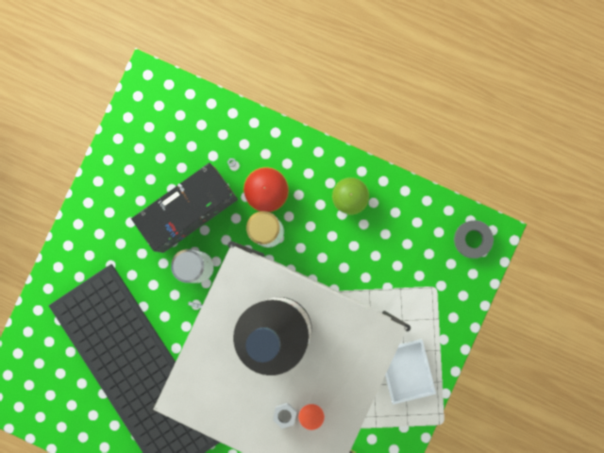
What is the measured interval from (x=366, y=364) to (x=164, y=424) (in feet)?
2.023

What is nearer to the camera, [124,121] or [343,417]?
[343,417]

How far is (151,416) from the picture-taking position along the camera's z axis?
1.695 meters

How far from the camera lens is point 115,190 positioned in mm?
1732

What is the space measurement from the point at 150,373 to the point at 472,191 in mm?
1070

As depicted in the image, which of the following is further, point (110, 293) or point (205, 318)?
point (110, 293)

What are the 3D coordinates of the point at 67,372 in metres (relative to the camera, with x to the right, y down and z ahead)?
(-0.404, 0.251, 1.718)

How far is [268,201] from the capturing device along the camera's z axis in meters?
1.659

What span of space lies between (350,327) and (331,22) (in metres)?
1.442

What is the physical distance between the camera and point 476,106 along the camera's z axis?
2.464 metres

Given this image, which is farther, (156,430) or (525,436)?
(525,436)

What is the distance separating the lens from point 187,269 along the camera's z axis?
1.586m

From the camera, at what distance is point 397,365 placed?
1698 millimetres

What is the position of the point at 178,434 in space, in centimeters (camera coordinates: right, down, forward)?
(-20.9, 35.3, 168.9)

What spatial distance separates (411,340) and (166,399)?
62.0 centimetres

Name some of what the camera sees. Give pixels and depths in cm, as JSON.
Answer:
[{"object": "ball", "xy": [311, 416], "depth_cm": 115.5}, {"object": "keyboard", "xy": [125, 360], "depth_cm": 169.9}]

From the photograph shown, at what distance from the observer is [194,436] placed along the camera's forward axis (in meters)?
1.688

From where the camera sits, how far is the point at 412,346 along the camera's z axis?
66.88 inches
